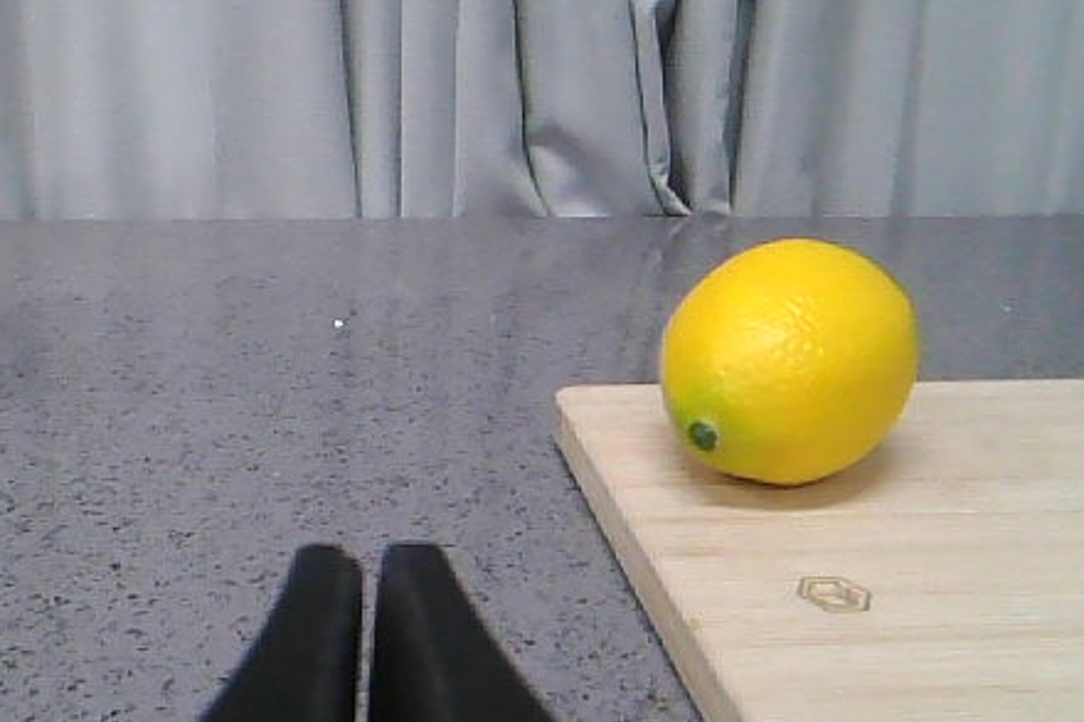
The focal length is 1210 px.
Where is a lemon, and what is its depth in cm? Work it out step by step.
Pixel: (787, 361)
Endpoints: (661, 362), (917, 362)
Size in the image = 917 - 661 = 256 px
Physical size ≈ 7.1 cm
Depth = focal length × physical size / size in the image = 1210 × 7.1 / 256 = 33.6 cm
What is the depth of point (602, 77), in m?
0.718
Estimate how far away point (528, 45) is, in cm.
72.9
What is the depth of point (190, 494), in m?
0.390
